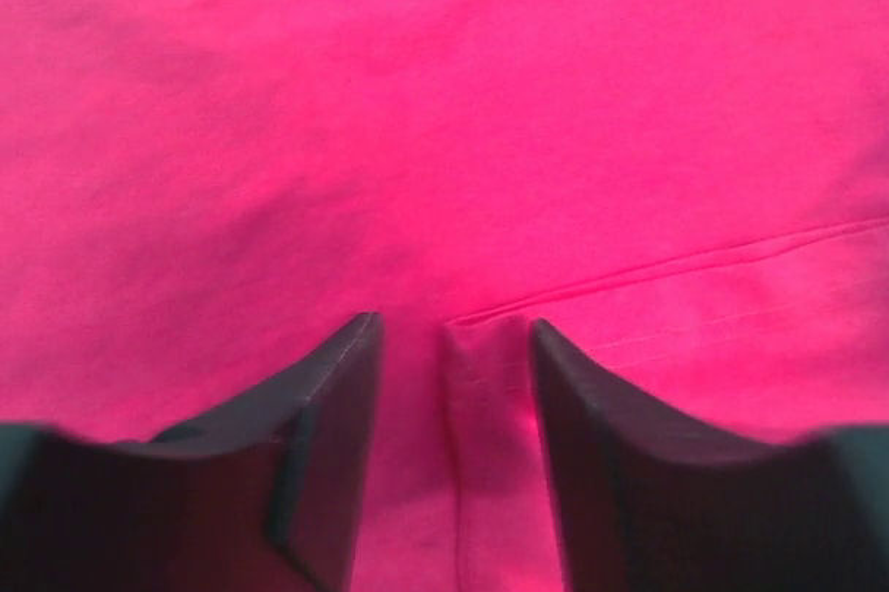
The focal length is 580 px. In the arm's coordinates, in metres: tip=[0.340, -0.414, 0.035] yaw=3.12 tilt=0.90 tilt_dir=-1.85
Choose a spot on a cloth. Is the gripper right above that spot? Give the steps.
Cloth: pixel (635, 124)
Going straight down, the gripper lands at: (442, 326)
Gap right in the picture ≈ 0.058 m
Gap up in the picture ≈ 0.057 m
Picture right, in the arm's axes = (cos(yaw), sin(yaw)) = (cos(3.12), sin(3.12)) = (-1.000, 0.022)
Picture up, in the arm's axes = (-sin(yaw), cos(yaw)) = (-0.022, -1.000)
Move = gap right × picture right + gap up × picture up = 0.058 × (-1.000, 0.022) + 0.057 × (-0.022, -1.000) = (-0.059, -0.056) m
New position = tip + move = (0.340, -0.414) + (-0.059, -0.056) = (0.281, -0.470) m
Distance to move = √((-0.059)² + (-0.056)²) = 0.081 m
Lined up (within 0.02 m)? 0.081 ≥ 0.02, so no
